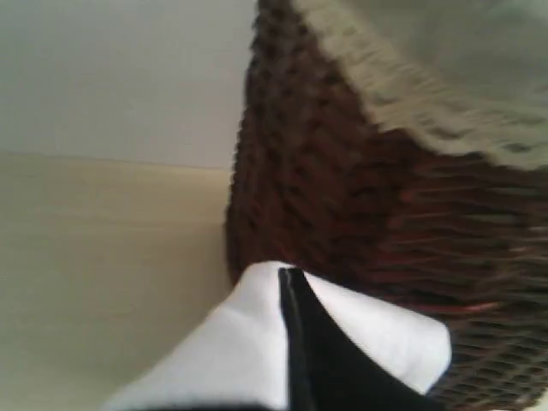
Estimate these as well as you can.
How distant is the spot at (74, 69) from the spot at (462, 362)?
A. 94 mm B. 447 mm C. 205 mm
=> B. 447 mm
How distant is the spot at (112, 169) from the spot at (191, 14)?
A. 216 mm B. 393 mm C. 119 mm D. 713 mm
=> A. 216 mm
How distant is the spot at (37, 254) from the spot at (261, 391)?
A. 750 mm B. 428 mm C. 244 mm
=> B. 428 mm
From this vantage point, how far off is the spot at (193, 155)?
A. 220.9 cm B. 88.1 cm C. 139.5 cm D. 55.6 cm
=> D. 55.6 cm
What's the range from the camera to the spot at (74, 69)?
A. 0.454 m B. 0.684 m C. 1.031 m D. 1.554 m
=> A. 0.454 m
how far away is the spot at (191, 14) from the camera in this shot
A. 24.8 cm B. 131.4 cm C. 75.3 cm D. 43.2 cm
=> D. 43.2 cm
